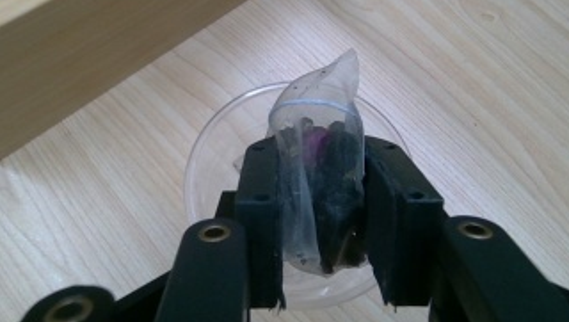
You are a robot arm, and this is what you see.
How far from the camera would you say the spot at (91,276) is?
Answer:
approximately 18.8 cm
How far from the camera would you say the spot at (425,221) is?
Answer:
approximately 7.3 cm
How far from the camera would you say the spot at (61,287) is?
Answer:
approximately 18.5 cm
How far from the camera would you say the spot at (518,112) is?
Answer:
approximately 24.4 cm
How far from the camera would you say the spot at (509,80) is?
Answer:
approximately 25.1 cm
